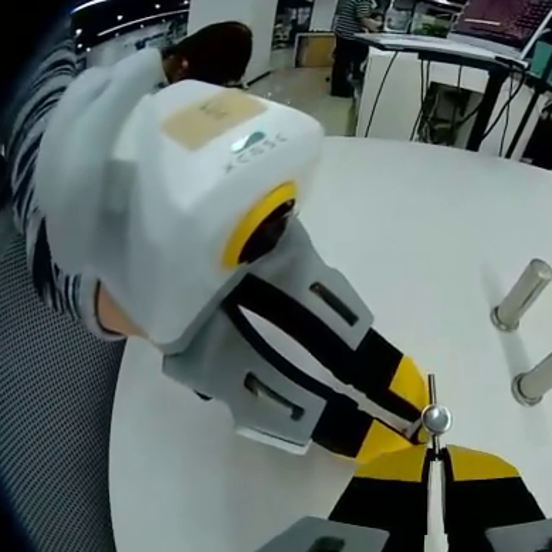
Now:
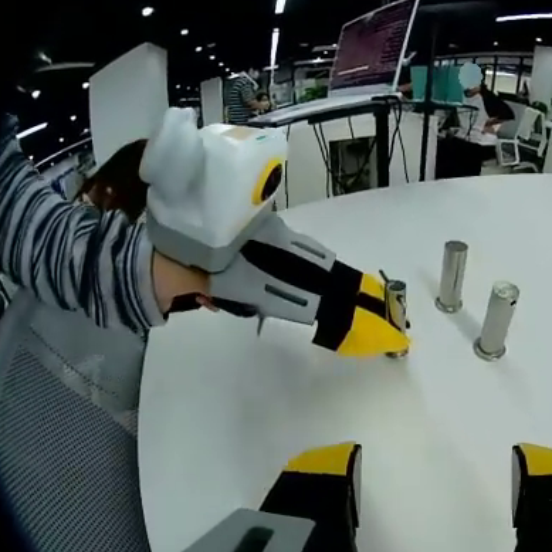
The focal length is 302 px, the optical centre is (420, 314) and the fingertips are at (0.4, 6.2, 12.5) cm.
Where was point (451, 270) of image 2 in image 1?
[525, 290]
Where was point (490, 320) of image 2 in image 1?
[544, 366]
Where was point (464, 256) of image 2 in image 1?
[545, 283]
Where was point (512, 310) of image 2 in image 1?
out of view
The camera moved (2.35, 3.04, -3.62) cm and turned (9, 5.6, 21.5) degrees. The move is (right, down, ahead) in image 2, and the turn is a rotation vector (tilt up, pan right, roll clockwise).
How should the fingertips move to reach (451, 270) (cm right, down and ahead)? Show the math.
In image 1: (525, 290)
Lens distortion: small
Corrected for the turn = (525, 290) rotated by (-9, -5.6, -21.5) degrees = (486, 306)
Parallax in y = 306 − 270 = 36 px
Pixels from centre = 306 − 314 = -8 px
Depth = (focal length × move down − pixels from centre × move ahead) / parallax = (302 × 3.04 − (-8) × (-3.62)) / 36 = (918.08 − 28.96) / 36 = 889.12 / 36 = 24.7 cm
Right of the camera = (x − centre x) × depth / focal length = (451 − 420) × 24.7 / 302 = 2.5 cm
Down from the camera = (y − centre y) × depth / focal length = (270 − 314) × 24.7 / 302 = -3.6 cm
From the fingertips = (right, down, depth) − fingertips = (2.5, -3.6, 24.7) − (0.4, 6.2, 12.5) = (2.1, -9.8, 12.2) cm
If I closed now, would that point be between the fingertips? no
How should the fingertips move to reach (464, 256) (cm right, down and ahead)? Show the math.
In image 1: (545, 283)
Lens distortion: too large to triangulate
Estimated depth ≈ 24.1 cm
Right of the camera ≈ 3.6 cm
Down from the camera ≈ -4.8 cm
From the fingertips = (right, down, depth) − fingertips = (3.6, -4.8, 24.1) − (0.4, 6.2, 12.5) = (3.2, -11.0, 11.6) cm
If I closed now, would that point be between the fingertips? no
